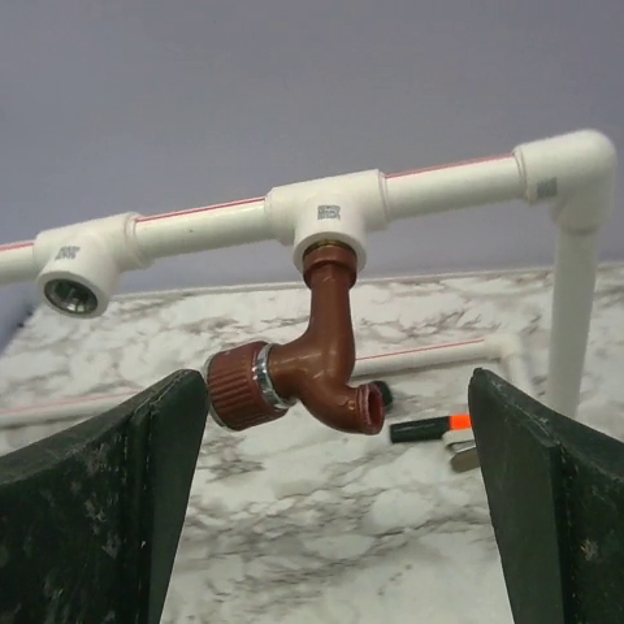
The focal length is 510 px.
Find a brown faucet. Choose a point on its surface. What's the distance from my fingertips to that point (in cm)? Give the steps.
Where the fingertips would meet: pixel (334, 382), depth ≈ 14.9 cm
Brown faucet: pixel (256, 380), depth ≈ 21.5 cm
Ahead = object depth − fingertip depth = 21.5 − 14.9 = 6.6 cm
Right of the fingertips ≈ -3.6 cm
Down from the fingertips ≈ 0.8 cm
Straight-line distance = √(ahead² + right² + down²) = √(6.6² + (-3.6)² + 0.8²) = 7.6 cm
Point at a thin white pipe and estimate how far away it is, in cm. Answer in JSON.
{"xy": [502, 347], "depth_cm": 63.8}
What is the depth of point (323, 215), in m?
0.254
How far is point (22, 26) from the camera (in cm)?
61.2
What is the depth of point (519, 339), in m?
0.638
